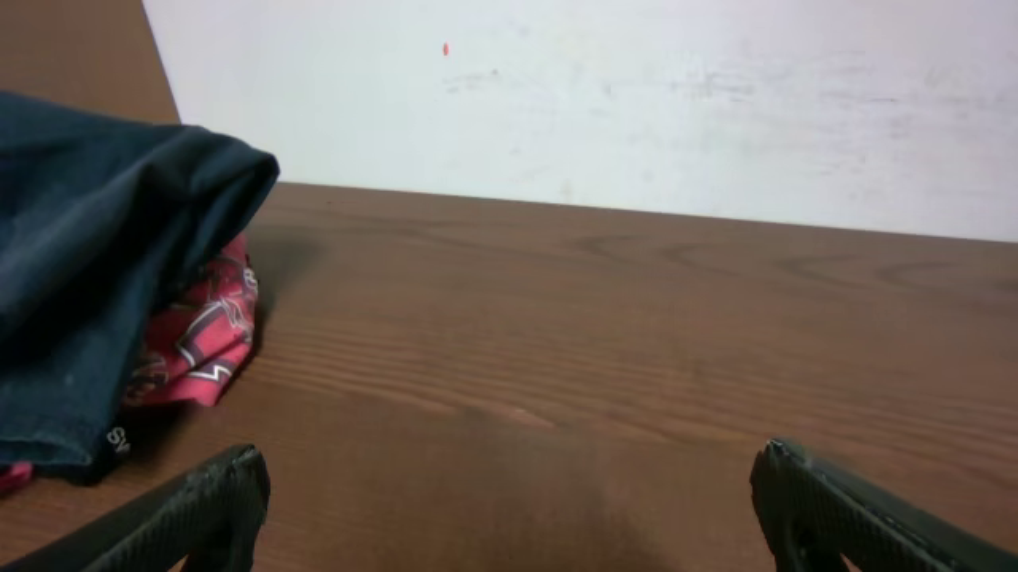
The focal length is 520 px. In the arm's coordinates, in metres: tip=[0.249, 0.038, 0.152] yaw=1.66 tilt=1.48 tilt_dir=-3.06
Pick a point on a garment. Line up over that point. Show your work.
Garment: pixel (132, 196)
Going straight down, the gripper lands: below the image
Offset right in the image ≈ -0.207 m
Offset up in the image ≈ 0.200 m
Image right, in the arm's axes = (cos(yaw), sin(yaw)) = (cos(1.66), sin(1.66)) = (-0.089, 0.996)
Image up, in the arm's axes = (-sin(yaw), cos(yaw)) = (-0.996, -0.089)
Move = offset right × image right + offset up × image up = -0.207 × (-0.089, 0.996) + 0.200 × (-0.996, -0.089) = (-0.181, -0.224) m
Target = tip + move = (0.249, 0.038) + (-0.181, -0.224) = (0.068, -0.186) m
Distance to move = √((-0.181)² + (-0.224)²) = 0.288 m
Lined up before moving (within 0.02 m)? 0.288 ≥ 0.02, so no
